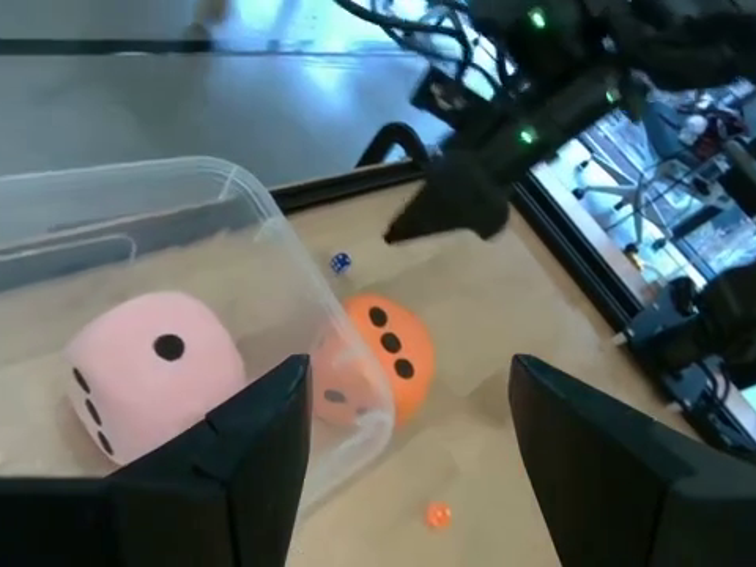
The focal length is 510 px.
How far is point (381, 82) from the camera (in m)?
2.675
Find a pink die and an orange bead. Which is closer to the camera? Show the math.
Pink die: at (153, 355), depth ≈ 28.2 cm
Orange bead: at (440, 514), depth ≈ 41.0 cm
Compare the depths: 28.2 < 41.0
Closer: pink die
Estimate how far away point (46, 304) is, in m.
0.350
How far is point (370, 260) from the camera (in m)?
0.534
